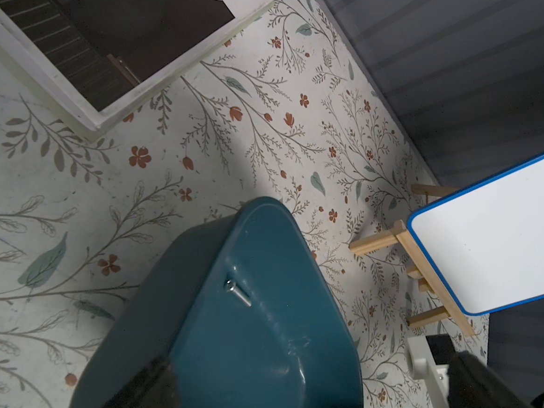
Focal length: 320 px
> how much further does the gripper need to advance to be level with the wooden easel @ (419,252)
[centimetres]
~24.1 cm.
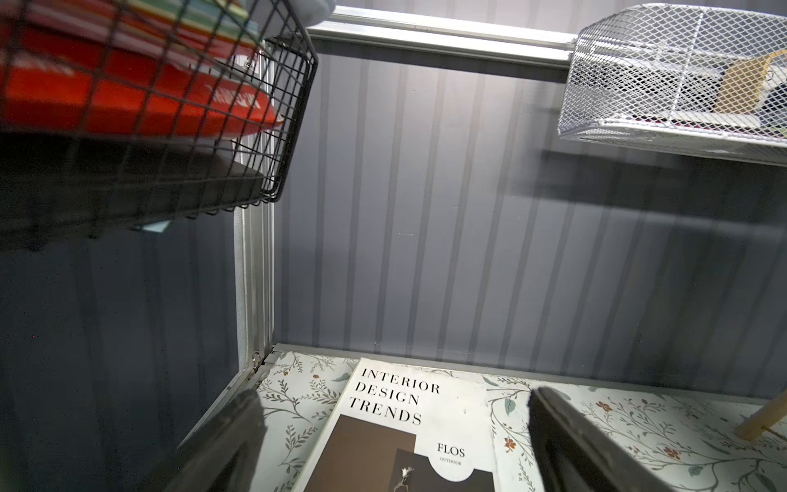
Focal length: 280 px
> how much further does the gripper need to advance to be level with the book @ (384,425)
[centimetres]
~11.4 cm.
